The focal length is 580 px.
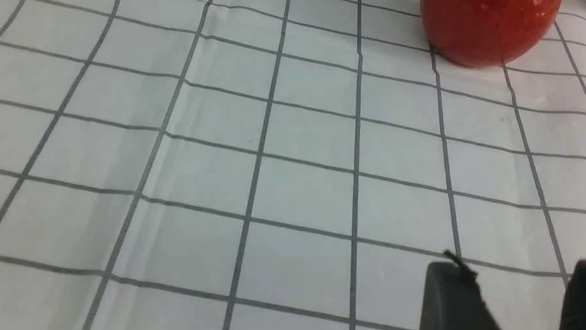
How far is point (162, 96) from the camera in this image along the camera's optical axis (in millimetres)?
268

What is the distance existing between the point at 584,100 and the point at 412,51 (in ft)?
0.351

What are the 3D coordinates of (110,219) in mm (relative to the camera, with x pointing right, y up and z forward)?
(-69, -20, 221)

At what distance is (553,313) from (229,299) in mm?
130

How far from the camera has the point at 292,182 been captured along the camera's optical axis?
0.252m

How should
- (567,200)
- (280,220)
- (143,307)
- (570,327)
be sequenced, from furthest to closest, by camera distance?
1. (567,200)
2. (280,220)
3. (143,307)
4. (570,327)

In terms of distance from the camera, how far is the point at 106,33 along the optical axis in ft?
0.953

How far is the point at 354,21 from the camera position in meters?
0.348

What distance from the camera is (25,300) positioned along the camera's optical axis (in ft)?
0.634

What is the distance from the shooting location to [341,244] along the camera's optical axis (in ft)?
0.773

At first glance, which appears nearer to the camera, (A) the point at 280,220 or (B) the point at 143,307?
(B) the point at 143,307

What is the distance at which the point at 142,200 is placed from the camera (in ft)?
0.751

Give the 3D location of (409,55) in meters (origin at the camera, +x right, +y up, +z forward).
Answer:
(0.067, 0.063, 0.336)

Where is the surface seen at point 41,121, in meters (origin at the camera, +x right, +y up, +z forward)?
(-0.105, 0.018, 0.245)

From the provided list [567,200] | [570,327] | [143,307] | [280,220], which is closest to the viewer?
[570,327]

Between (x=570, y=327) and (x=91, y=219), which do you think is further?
(x=91, y=219)

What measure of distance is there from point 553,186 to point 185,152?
17.8cm

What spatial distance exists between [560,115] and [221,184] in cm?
20.4

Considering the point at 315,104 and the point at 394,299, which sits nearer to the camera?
the point at 394,299

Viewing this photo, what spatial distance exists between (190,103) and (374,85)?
0.100 meters

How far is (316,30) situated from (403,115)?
7.6cm

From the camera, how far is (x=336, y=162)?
0.265m

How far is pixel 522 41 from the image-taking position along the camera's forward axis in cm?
30.8
